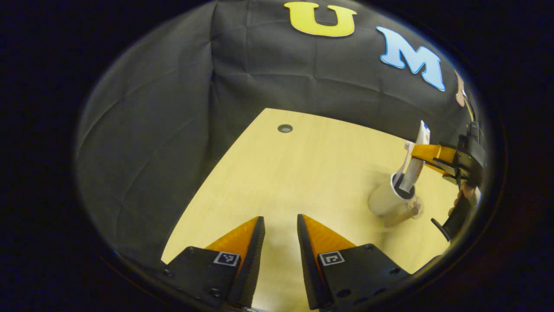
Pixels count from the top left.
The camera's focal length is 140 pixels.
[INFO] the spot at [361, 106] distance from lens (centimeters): 50
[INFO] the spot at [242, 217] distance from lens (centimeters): 27
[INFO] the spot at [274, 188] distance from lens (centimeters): 33
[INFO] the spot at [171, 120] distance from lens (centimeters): 47
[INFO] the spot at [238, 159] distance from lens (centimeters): 40
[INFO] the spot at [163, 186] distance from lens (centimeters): 49
